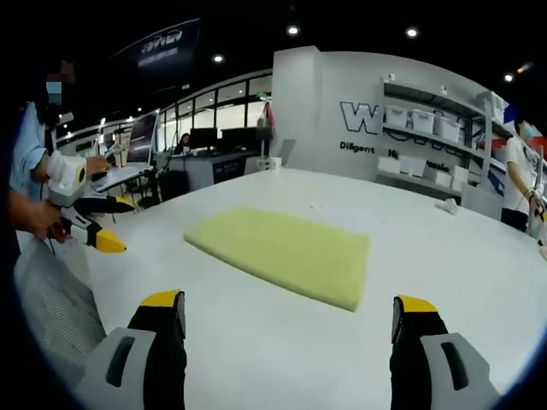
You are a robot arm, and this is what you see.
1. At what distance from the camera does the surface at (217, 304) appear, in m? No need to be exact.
0.21 m
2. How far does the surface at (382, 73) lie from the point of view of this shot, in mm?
1763 mm
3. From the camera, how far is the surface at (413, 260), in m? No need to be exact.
0.30 m
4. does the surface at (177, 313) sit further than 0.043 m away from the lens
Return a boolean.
true
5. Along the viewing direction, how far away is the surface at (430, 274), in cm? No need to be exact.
26 cm
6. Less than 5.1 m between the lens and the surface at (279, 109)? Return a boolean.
true
